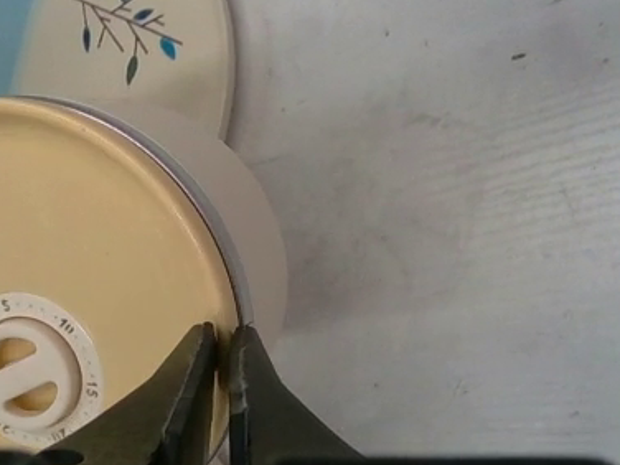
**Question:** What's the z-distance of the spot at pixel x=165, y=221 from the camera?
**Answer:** about 0.143m

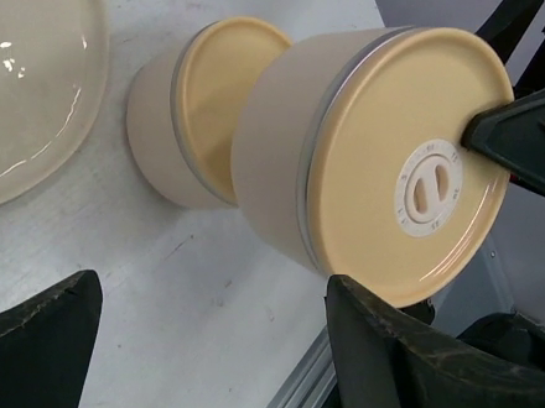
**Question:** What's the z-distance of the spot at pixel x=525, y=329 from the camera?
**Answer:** about 0.424m

